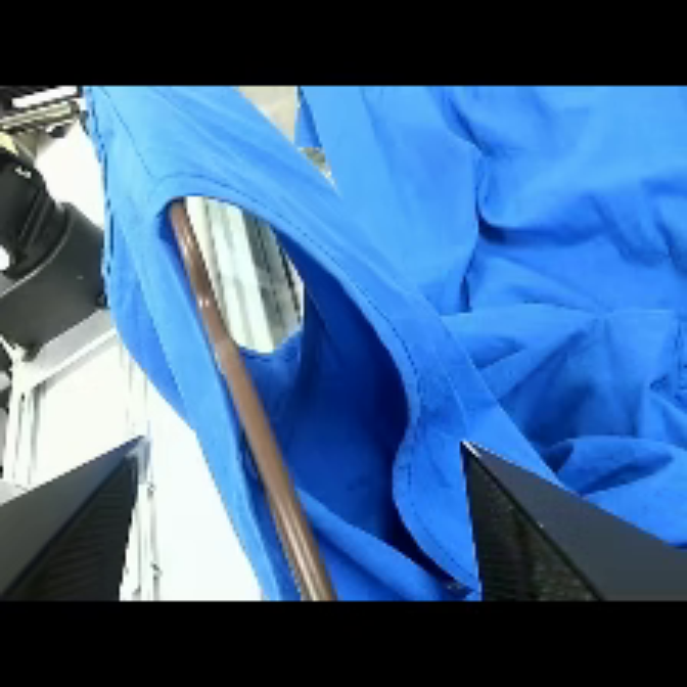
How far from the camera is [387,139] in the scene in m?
0.569

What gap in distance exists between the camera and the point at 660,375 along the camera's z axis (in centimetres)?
32.5

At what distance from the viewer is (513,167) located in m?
0.502

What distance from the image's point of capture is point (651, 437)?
31.6 cm

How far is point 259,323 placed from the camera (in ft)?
1.955

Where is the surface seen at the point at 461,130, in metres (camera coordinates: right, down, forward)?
(0.127, -0.196, 0.551)

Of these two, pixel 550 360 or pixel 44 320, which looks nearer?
pixel 550 360

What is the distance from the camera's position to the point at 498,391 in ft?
1.272

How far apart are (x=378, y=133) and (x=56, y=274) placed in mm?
335

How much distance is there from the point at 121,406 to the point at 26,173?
22.6 cm

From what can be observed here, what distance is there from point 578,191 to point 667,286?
0.092 m

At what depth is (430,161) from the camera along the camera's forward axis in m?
0.535

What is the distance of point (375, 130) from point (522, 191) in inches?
6.01

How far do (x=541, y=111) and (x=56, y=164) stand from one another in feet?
2.400

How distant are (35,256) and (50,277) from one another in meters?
0.025

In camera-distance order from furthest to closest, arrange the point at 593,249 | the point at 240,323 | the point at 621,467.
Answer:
the point at 240,323, the point at 593,249, the point at 621,467

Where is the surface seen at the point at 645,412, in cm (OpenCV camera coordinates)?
(15.6, 1.4, 31.8)

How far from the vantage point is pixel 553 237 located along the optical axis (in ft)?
1.512

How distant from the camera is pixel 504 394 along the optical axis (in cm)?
38.5

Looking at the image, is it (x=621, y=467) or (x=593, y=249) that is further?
(x=593, y=249)

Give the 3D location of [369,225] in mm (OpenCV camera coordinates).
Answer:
(54, -118, 534)

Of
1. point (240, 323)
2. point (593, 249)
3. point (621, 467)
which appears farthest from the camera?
point (240, 323)

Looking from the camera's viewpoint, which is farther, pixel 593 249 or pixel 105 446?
pixel 105 446
